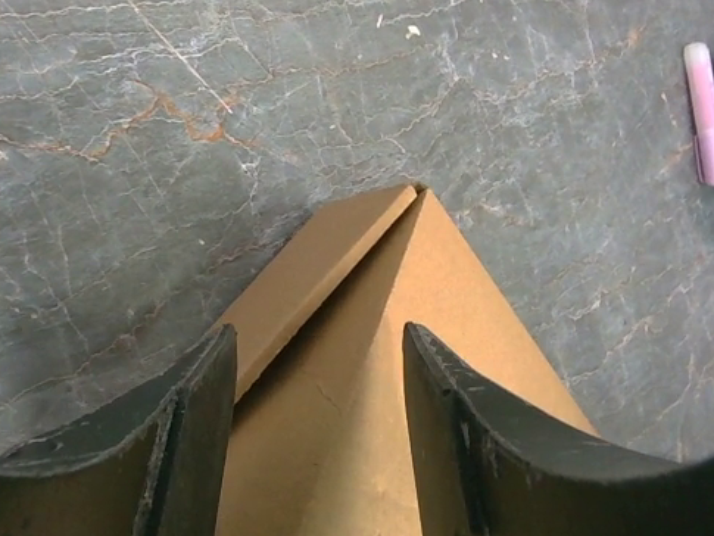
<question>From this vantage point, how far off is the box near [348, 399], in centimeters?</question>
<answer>Around 15.1 cm</answer>
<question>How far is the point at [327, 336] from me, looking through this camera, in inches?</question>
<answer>Around 6.9 in</answer>
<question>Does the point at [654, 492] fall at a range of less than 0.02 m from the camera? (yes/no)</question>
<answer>No</answer>
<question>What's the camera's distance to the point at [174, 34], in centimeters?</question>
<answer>Around 22.8 cm</answer>
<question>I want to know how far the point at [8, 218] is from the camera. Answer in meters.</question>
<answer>Around 0.189 m</answer>
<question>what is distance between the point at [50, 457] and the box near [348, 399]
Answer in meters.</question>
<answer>Around 0.091 m</answer>
